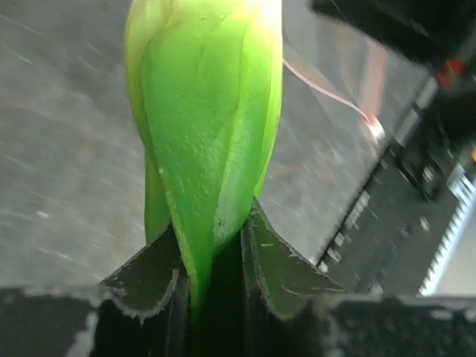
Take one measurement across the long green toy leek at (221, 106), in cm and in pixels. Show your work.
Real span ≈ 4.4 cm
Edges: (132, 103), (280, 109)
Apparent span = √((280 − 132)² + (109 − 103)²) = 148 px
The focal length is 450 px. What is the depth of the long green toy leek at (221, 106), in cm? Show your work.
Depth = focal length × real span ÷ apparent span = 450 × 4.4 ÷ 148 = 13.4 cm
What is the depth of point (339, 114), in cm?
47.3
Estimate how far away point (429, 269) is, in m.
0.48
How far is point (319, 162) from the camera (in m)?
0.45
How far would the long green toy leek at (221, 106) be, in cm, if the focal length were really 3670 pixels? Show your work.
Depth = focal length × real span ÷ apparent span = 3670 × 4.4 ÷ 148 = 109.1 cm
